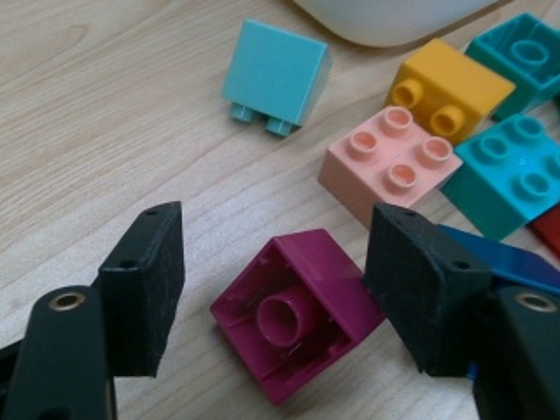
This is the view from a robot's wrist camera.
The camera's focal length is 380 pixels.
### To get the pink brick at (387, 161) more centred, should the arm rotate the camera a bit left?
no

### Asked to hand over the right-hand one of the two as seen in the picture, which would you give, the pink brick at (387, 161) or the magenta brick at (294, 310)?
the pink brick

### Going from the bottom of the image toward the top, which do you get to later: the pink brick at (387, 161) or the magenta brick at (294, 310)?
the pink brick

